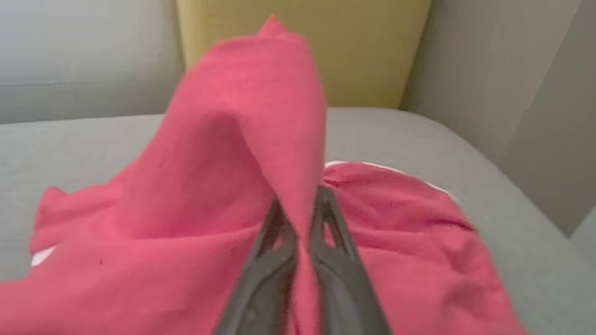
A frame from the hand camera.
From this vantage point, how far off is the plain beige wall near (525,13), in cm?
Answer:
36.0
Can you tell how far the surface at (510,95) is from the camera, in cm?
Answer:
39.4
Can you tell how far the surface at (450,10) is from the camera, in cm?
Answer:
45.6
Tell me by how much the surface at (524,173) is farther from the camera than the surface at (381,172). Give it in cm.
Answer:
19.4
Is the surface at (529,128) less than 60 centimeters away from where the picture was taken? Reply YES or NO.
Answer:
YES
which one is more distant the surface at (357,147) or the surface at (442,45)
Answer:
surface at (442,45)
